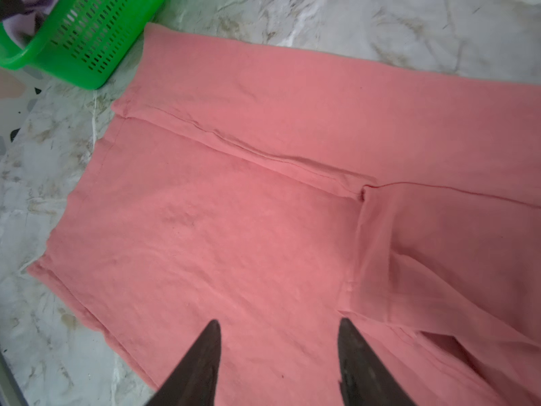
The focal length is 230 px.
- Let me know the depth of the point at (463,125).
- 0.19 meters
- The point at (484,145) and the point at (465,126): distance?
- 0.02 meters
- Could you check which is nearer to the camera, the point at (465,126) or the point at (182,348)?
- The point at (465,126)
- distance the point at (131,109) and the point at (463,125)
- 0.40 meters
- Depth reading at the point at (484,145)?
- 0.18 meters
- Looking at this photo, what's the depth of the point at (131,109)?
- 0.34 meters
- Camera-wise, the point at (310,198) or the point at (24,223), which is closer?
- The point at (310,198)
